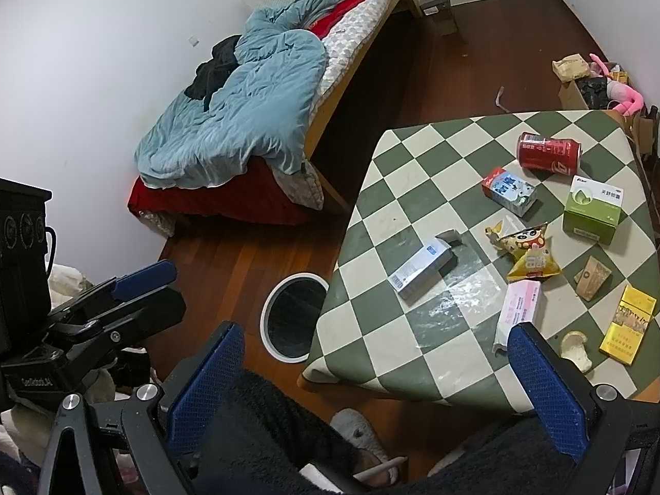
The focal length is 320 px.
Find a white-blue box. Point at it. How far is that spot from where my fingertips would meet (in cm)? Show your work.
Where the fingertips would meet: at (378, 320), depth ~ 12.9 cm
White-blue box: at (423, 268), depth ~ 48.0 cm
Ahead = object depth - fingertip depth = 48.0 - 12.9 = 35.1 cm
Right of the fingertips ~ 7.2 cm
Down from the fingertips ~ 1.7 cm
Distance = sqrt(ahead**2 + right**2 + down**2) = sqrt(35.1**2 + 7.2**2 + 1.7**2) = 35.9 cm
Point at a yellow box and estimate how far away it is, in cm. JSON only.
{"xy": [630, 324], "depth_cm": 31.0}
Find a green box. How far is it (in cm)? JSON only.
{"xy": [594, 209], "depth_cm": 37.1}
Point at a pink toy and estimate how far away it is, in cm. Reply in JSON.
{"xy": [625, 95], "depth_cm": 74.4}
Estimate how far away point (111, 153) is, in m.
1.493
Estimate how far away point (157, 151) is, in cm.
148.8
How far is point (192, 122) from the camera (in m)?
1.484
